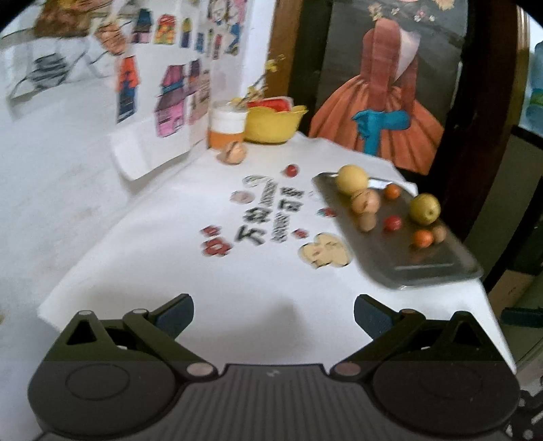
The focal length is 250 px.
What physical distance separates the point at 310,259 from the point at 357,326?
9.6cm

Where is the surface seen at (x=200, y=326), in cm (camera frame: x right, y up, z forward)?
(-5.8, -7.3, 18.4)

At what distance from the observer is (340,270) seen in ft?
0.87

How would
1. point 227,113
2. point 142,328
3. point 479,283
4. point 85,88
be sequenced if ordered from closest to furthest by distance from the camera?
point 142,328 → point 85,88 → point 479,283 → point 227,113

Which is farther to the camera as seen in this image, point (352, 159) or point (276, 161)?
point (352, 159)

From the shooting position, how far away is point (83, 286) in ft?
0.59

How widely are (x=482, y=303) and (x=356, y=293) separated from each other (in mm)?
197

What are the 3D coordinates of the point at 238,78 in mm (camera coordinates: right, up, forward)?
(-105, 463, 635)

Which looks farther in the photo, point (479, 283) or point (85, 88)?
point (479, 283)

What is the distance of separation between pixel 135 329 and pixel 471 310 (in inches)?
13.30

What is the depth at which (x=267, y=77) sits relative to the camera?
665 mm

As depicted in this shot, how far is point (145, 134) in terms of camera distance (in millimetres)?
284

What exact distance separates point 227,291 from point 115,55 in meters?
0.28

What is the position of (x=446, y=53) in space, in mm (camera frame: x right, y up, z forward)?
(735, 773, 658)

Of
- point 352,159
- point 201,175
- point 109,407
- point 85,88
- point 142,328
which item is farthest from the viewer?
point 352,159

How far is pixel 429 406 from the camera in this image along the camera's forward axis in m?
0.04

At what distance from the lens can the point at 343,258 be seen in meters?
0.28

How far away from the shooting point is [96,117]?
0.19 meters

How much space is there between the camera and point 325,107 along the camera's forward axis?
0.90 meters

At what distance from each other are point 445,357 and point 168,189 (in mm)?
381

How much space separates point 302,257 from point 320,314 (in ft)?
0.25

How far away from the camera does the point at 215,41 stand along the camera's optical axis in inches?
15.55

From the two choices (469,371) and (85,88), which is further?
(85,88)
